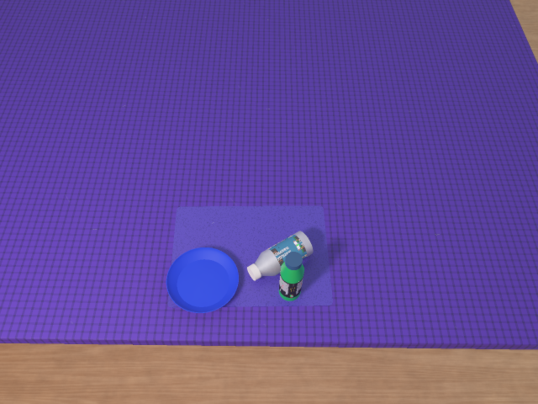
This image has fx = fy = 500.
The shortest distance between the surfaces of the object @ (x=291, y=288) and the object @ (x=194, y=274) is 7.8 cm.
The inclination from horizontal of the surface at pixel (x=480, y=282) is 0 degrees.
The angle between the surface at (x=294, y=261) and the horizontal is 1 degree.
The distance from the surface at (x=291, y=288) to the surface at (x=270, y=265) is 6.5 cm.
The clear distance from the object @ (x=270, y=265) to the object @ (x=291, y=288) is 1.3 cm.
